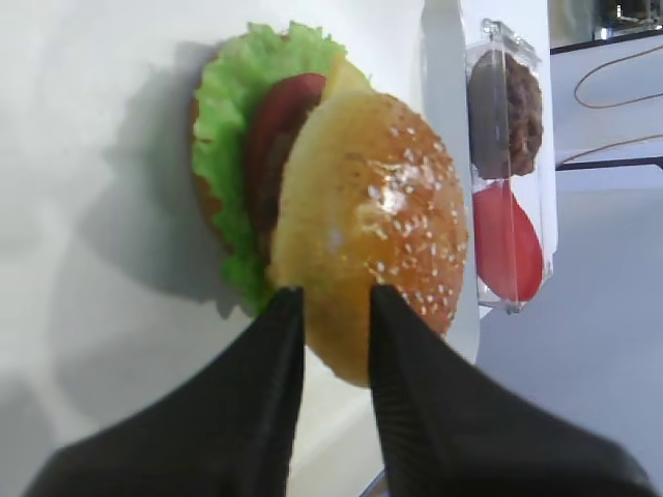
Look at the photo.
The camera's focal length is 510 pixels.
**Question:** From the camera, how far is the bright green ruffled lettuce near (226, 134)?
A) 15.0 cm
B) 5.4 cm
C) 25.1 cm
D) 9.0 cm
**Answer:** A

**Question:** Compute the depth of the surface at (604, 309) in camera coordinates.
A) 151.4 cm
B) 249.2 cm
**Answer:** A

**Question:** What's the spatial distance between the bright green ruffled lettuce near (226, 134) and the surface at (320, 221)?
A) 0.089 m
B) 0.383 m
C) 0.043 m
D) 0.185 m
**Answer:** C

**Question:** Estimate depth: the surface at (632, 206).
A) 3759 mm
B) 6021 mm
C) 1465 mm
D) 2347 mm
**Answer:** C

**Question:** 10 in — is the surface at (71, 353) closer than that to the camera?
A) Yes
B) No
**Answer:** A

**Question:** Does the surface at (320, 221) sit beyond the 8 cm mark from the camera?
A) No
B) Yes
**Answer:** B

